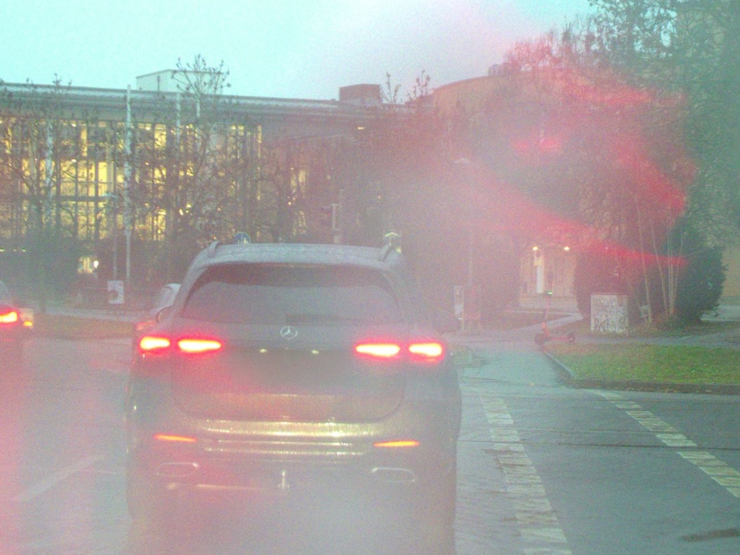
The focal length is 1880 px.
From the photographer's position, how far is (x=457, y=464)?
376 inches

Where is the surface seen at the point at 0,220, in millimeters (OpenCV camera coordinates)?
(-6986, -1070, 35526)

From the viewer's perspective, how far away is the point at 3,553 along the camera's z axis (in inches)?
371

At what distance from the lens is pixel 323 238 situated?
9.60m

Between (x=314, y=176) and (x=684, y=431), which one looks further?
(x=684, y=431)

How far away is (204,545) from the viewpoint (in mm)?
9485

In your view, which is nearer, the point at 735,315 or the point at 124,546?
the point at 124,546

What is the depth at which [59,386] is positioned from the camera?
9.58m

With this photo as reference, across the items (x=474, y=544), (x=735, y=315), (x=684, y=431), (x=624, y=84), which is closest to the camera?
(x=474, y=544)

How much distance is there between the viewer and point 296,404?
9593 millimetres

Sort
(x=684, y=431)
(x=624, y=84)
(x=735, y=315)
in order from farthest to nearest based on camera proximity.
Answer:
(x=735, y=315)
(x=624, y=84)
(x=684, y=431)

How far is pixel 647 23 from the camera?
1285 inches

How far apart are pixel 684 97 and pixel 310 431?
2474 cm

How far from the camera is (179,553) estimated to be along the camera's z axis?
9538mm

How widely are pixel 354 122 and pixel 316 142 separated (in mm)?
214

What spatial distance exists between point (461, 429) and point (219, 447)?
1232 millimetres

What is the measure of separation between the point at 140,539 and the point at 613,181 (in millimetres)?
44959

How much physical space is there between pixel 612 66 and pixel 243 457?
22.6m

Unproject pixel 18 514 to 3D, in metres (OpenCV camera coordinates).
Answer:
(-1.76, 1.18, 9.43)

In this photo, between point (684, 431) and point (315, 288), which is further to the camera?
point (684, 431)

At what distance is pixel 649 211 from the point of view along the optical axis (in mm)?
54631

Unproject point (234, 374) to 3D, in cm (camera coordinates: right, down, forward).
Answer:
(-69, 49, 958)

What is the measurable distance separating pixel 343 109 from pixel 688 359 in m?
21.6
